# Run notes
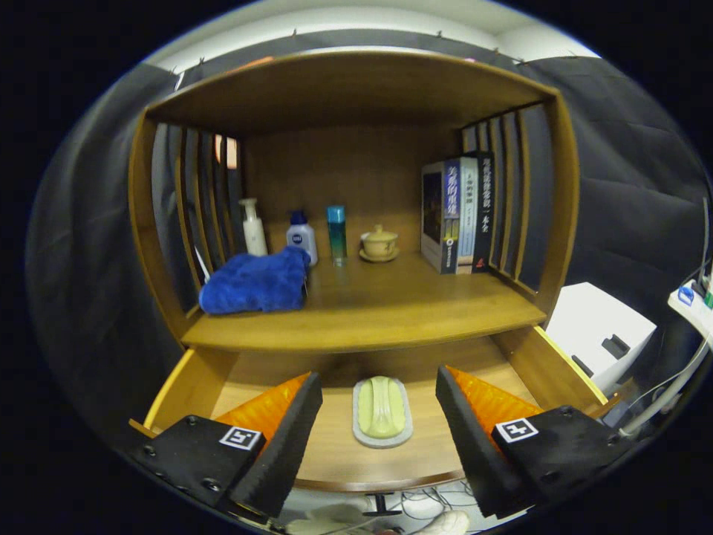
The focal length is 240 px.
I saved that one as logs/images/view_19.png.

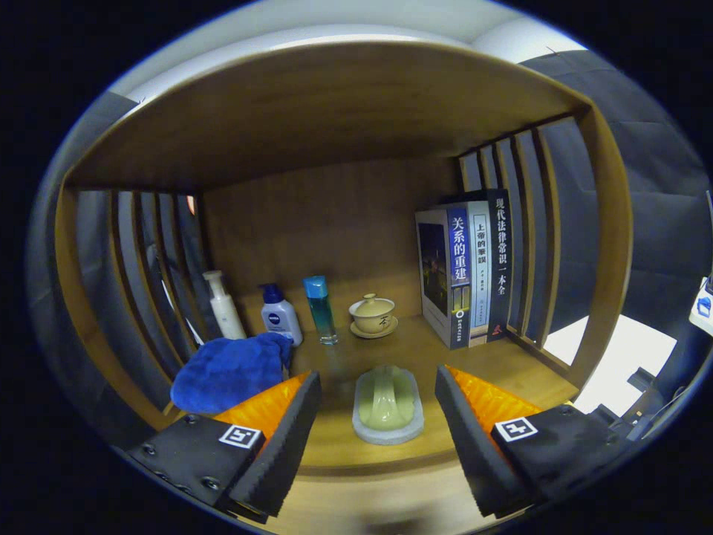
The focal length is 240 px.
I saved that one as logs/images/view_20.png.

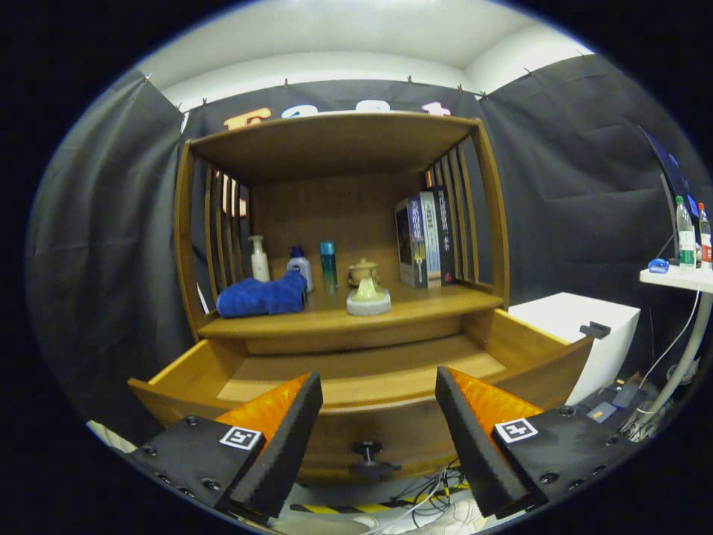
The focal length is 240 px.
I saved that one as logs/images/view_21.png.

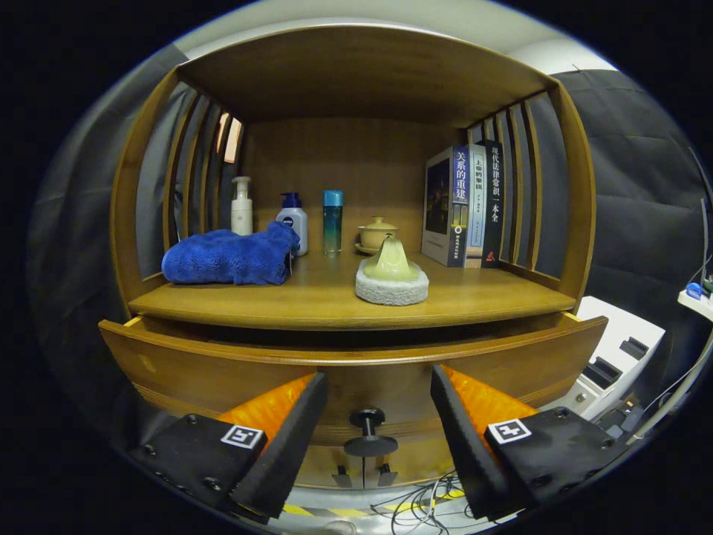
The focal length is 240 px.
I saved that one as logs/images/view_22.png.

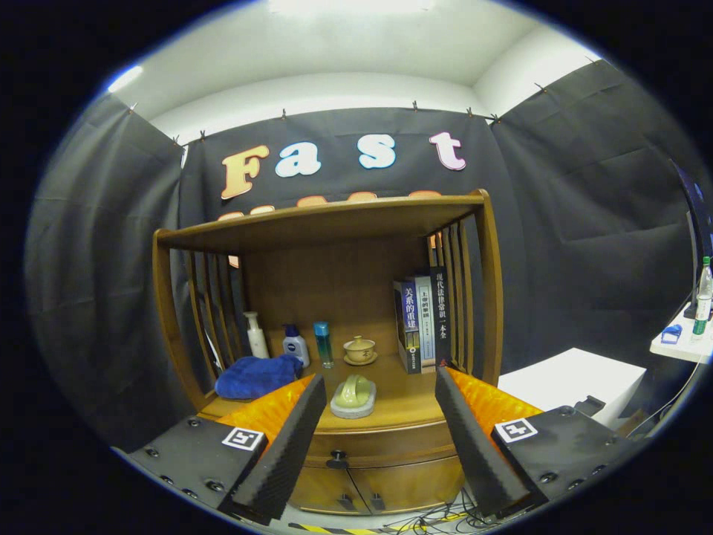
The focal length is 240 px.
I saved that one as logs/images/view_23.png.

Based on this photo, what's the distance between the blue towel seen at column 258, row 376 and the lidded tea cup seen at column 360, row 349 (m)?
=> The vector from the blue towel seen at column 258, row 376 to the lidded tea cup seen at column 360, row 349 has a length of 0.240 m.
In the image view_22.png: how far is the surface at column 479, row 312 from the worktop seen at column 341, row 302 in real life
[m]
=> Taking depth into account, the worktop seen at column 341, row 302 and the surface at column 479, row 312 are 0.122 m apart.
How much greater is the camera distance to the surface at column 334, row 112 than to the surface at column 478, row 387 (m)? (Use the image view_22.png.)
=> Relative to the camera, the surface at column 334, row 112 is deeper than the surface at column 478, row 387 by 0.306 m.
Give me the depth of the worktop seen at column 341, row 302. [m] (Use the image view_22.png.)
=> From the lens, the worktop seen at column 341, row 302 is about 0.214 m away.
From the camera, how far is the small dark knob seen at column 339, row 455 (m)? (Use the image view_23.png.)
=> By my estimate, the small dark knob seen at column 339, row 455 is 0.269 m from the camera.
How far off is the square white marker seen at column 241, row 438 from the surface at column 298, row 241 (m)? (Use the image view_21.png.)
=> Measured point to point, the surface at column 298, row 241 and the square white marker seen at column 241, row 438 are 0.605 m apart.
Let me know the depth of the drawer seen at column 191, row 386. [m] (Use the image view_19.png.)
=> From the lens, the drawer seen at column 191, row 386 is about 0.224 m away.
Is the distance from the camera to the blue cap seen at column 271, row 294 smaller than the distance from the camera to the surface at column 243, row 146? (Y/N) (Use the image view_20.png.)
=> N
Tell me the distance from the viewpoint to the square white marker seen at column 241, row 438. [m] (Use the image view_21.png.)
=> The picture puts the square white marker seen at column 241, row 438 at a depth of 0.058 m.
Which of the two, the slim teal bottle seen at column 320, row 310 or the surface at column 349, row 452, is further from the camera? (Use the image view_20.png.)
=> Between the slim teal bottle seen at column 320, row 310 and the surface at column 349, row 452, the object deeper in the scene is the slim teal bottle seen at column 320, row 310.
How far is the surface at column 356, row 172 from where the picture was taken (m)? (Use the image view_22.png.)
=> The picture puts the surface at column 356, row 172 at a depth of 0.462 m.
